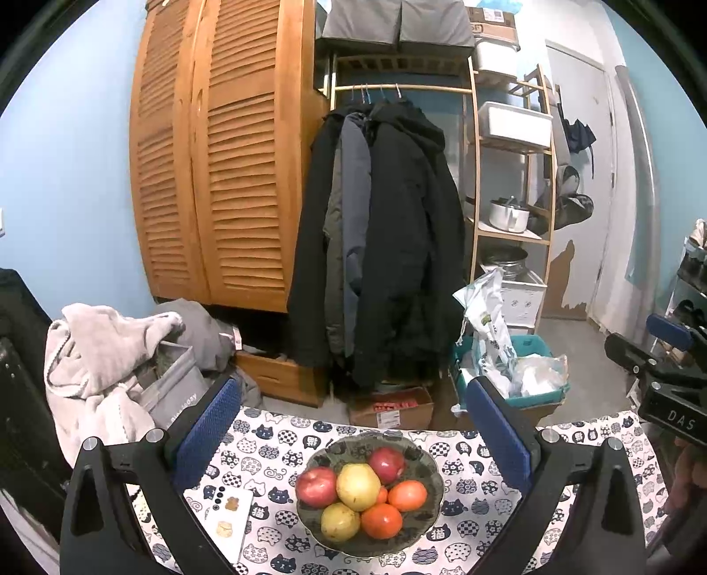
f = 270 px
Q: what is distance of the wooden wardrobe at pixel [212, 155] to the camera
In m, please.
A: 0.665 metres
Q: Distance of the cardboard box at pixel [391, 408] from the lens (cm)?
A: 86.8 centimetres
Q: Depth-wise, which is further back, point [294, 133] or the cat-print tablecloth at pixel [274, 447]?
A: point [294, 133]
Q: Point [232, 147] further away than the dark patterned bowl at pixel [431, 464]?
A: yes
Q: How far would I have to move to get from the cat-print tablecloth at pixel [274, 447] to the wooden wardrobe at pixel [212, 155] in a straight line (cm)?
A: 80.9 centimetres
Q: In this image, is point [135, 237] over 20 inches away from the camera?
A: yes
